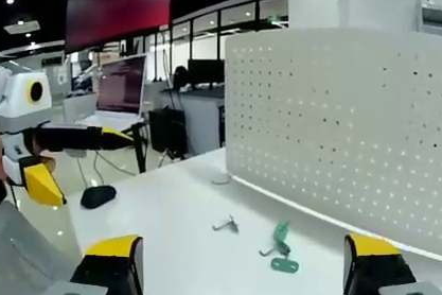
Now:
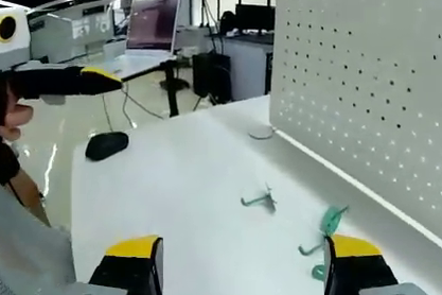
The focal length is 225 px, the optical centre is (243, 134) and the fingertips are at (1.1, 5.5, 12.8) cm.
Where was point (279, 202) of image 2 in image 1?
[240, 225]
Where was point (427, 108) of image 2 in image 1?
[361, 149]
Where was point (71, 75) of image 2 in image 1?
[92, 134]
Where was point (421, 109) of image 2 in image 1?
[355, 151]
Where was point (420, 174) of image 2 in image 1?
[366, 197]
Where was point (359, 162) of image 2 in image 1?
[308, 194]
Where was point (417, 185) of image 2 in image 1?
[365, 205]
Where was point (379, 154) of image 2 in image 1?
[322, 186]
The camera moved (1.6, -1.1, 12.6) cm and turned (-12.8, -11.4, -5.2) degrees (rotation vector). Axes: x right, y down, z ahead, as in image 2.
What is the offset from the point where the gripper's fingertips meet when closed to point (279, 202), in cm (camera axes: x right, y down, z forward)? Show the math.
Same point in image 1: (240, 225)
Lens distortion: too large to triangulate
Depth ≈ 30.8 cm
Right of the camera ≈ 5.1 cm
Down from the camera ≈ 9.7 cm
From the fingertips = (right, down, depth) - fingertips = (5.1, 9.7, 30.8) - (1.1, 5.5, 12.8) = (4.0, 4.2, 18.0) cm
Between the fingers? no
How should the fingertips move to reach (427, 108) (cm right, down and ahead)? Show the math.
Same point in image 1: (361, 149)
Lens distortion: too large to triangulate
Depth ≈ 20.6 cm
Right of the camera ≈ 22.7 cm
Down from the camera ≈ -3.1 cm
From the fingertips = (right, down, depth) - fingertips = (22.7, -3.1, 20.6) - (1.1, 5.5, 12.8) = (21.6, -8.6, 7.8) cm
Between the fingers? no
